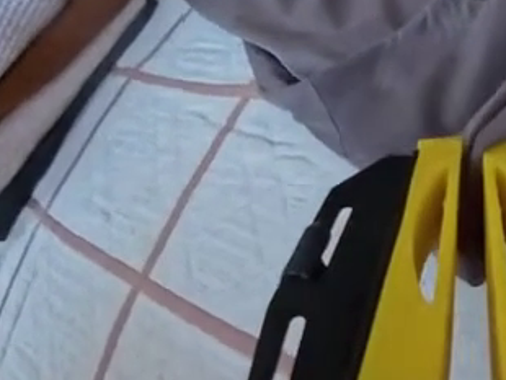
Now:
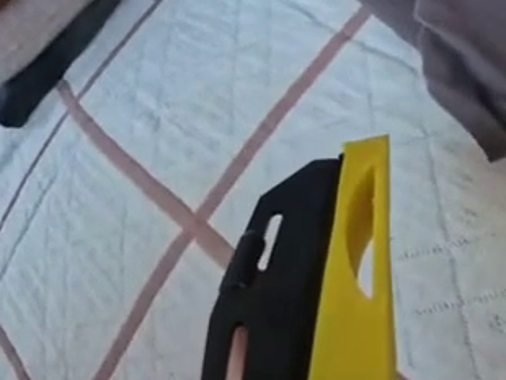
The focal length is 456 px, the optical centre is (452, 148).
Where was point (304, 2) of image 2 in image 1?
[200, 109]
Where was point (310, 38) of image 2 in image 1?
[206, 134]
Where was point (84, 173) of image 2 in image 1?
[57, 264]
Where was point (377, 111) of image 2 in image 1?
[251, 176]
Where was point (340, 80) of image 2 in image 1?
[226, 160]
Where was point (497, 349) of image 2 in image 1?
hidden
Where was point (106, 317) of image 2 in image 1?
[86, 365]
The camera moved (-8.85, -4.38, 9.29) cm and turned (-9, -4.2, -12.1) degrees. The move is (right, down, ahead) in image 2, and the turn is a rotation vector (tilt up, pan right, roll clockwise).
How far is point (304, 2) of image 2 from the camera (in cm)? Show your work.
Match in image 1: (200, 109)
Lens distortion: too large to triangulate
Depth by eye ≈ 31.6 cm
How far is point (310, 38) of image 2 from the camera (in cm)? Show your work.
Match in image 1: (206, 134)
Lens distortion: too large to triangulate
Depth by eye ≈ 30.0 cm
